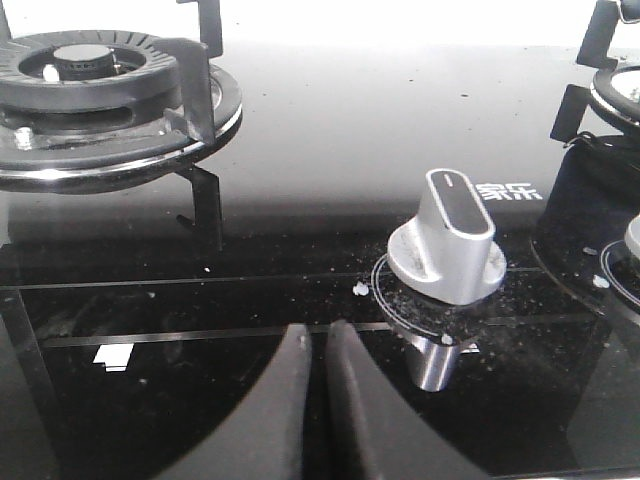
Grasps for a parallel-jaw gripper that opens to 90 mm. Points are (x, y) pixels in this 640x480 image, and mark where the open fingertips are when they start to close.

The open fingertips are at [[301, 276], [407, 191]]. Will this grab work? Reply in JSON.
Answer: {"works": false, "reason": "misses"}

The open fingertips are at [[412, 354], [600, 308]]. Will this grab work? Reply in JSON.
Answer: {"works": false, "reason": "misses"}

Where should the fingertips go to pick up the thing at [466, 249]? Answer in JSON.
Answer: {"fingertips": [[398, 208], [502, 332]]}

